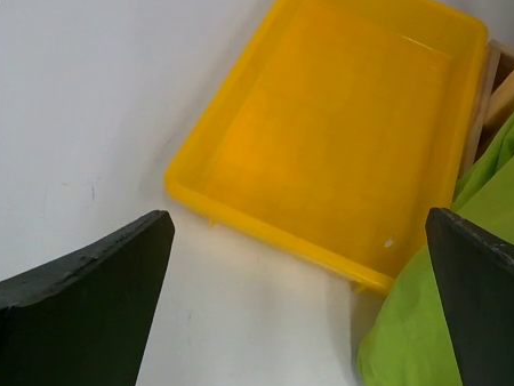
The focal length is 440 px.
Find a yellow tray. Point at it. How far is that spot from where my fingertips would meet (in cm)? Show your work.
Where the fingertips would meet: pixel (293, 217), depth ≈ 14.9 cm
Yellow tray: pixel (323, 151), depth ≈ 49.0 cm
Forward = object depth − fingertip depth = 49.0 − 14.9 = 34.1 cm
Right of the fingertips ≈ 2.9 cm
Down from the fingertips ≈ -3.3 cm
Straight-line distance = √(forward² + right² + down²) = √(34.1² + 2.9² + (-3.3)²) = 34.4 cm
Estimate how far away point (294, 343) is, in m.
0.38
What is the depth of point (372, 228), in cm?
45.6
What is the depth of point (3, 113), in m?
0.44
